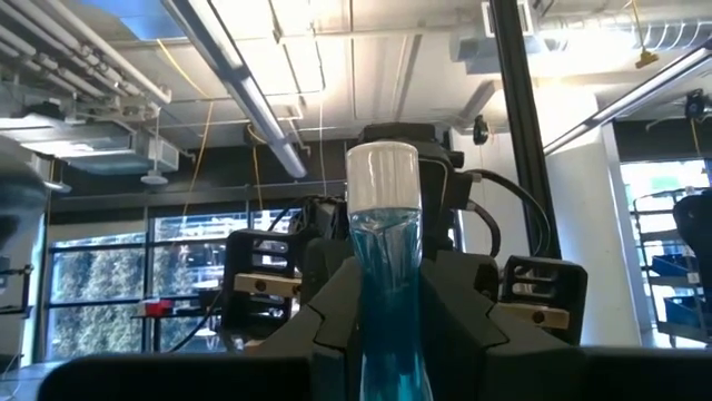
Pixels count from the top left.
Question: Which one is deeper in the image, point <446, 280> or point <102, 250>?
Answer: Point <102, 250>.

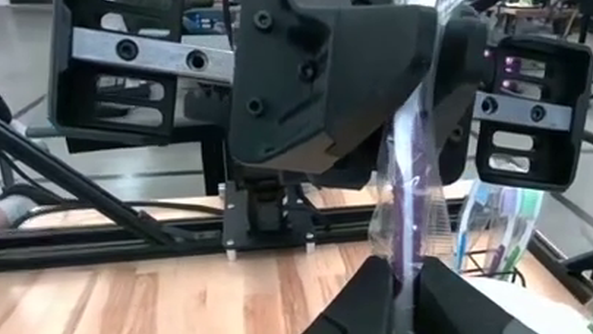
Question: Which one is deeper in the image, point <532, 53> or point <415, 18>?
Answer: Point <532, 53>.

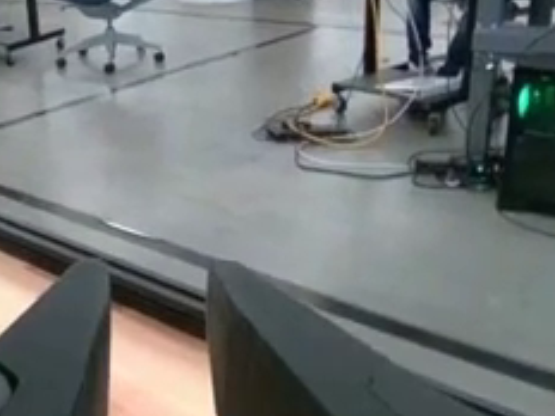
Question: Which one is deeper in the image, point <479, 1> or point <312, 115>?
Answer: Point <312, 115>.

